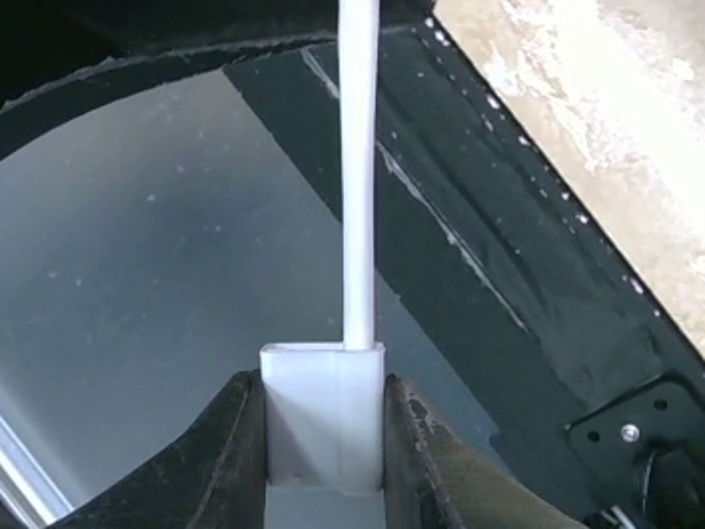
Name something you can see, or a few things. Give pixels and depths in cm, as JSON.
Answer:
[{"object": "thin stick", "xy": [356, 142], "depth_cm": 14.0}]

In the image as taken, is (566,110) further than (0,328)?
No

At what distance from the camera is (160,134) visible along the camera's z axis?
1.571 ft

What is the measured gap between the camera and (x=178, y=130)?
473 millimetres

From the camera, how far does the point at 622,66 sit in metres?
0.358

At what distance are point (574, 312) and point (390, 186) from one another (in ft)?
0.379

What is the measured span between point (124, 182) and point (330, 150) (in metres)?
0.154

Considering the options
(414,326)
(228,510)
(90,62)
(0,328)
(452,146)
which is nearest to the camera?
(228,510)

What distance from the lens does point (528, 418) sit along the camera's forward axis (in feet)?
1.428

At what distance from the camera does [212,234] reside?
48.8 cm

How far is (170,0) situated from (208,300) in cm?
37.8

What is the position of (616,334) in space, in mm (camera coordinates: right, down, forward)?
(133, 36, 400)

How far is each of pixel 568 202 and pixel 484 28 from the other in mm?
93

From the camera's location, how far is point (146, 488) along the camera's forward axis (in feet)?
0.286

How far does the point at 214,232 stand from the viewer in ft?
1.596

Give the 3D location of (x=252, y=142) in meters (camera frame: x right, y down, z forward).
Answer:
(-0.057, -0.069, 0.452)

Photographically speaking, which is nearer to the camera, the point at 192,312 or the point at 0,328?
the point at 192,312

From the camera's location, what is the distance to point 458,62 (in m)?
0.388
